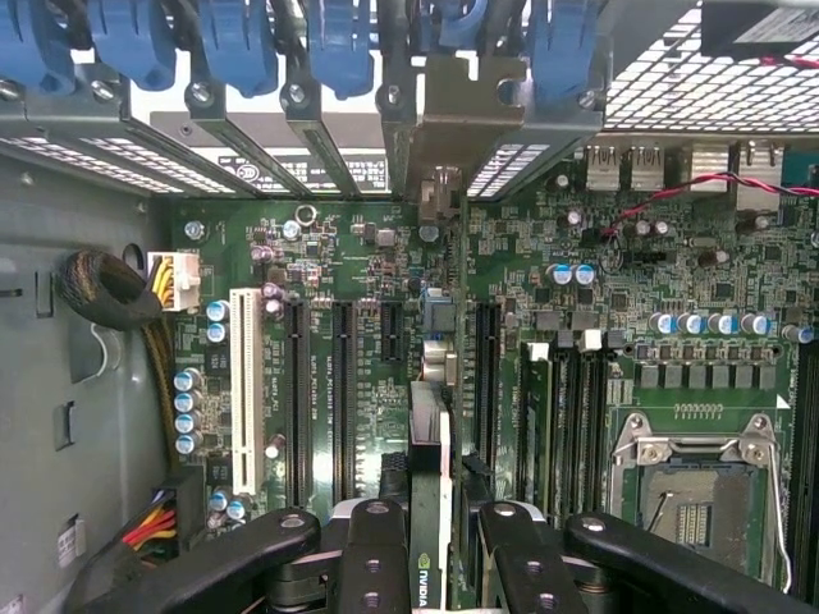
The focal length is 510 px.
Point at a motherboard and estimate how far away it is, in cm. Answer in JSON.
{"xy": [616, 370], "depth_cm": 22.0}
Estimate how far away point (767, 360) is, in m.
0.220
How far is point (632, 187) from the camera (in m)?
0.200
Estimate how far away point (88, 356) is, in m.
0.172
